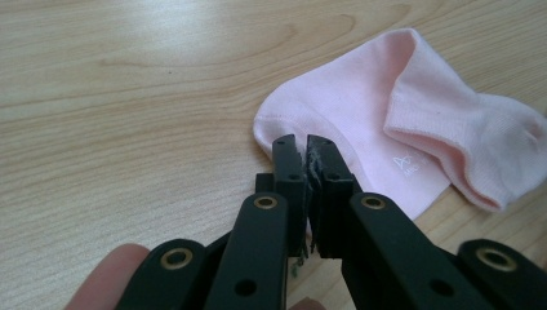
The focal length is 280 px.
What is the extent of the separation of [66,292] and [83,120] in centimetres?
5.9

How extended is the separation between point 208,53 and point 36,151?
79mm

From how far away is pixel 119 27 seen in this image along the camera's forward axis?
0.421 ft

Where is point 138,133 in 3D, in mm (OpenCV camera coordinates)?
(-52, -8, 108)

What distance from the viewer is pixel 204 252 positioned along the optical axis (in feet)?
0.192

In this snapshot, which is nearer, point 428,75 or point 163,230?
point 163,230

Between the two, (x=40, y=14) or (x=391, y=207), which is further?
(x=40, y=14)

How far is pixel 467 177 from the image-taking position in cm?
12.5

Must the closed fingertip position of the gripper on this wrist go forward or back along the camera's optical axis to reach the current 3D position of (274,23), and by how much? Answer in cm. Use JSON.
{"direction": "forward", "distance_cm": 4.0}

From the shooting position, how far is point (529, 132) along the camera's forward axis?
14.2 cm

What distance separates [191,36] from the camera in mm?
135

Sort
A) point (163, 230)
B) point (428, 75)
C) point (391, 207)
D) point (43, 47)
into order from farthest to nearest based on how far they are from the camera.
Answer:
point (428, 75), point (43, 47), point (163, 230), point (391, 207)

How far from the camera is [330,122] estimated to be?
11.6 cm

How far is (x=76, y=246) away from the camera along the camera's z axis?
87 mm

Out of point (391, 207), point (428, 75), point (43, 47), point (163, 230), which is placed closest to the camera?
point (391, 207)

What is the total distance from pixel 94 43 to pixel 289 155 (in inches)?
4.03

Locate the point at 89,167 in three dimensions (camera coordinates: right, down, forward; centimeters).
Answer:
(-6.5, 0.5, 9.8)

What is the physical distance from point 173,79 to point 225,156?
0.043m

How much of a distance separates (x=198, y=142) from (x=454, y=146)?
0.112 m

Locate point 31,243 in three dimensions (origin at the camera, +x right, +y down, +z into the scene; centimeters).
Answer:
(-7.3, 2.7, 8.5)

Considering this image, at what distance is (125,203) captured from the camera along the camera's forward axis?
0.314 ft

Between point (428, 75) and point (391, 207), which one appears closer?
point (391, 207)

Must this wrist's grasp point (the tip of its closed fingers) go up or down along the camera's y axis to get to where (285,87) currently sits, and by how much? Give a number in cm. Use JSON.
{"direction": "up", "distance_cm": 3.7}

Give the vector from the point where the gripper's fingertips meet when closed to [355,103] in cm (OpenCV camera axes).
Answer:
(2.7, -3.0, 1.5)

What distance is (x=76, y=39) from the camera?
12.0cm

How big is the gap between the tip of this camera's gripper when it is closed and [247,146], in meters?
0.023

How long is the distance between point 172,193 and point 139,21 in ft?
0.290
